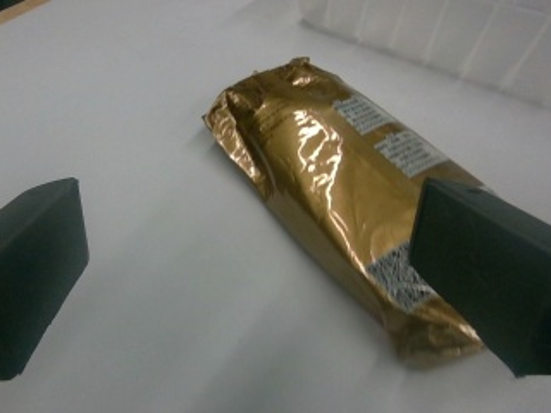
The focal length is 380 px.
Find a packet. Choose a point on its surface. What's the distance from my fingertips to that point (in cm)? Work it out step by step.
Where the fingertips would meet: pixel (240, 190), depth ~ 10.8 cm
Packet: pixel (336, 164), depth ~ 17.1 cm
Forward = object depth - fingertip depth = 17.1 - 10.8 = 6.3 cm
Right of the fingertips ~ 4.7 cm
Down from the fingertips ~ -1.5 cm
Distance = sqrt(forward**2 + right**2 + down**2) = sqrt(6.3**2 + 4.7**2 + (-1.5)**2) = 8.0 cm
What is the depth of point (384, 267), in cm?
14.5
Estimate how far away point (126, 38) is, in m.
0.302
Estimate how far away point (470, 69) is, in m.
0.242
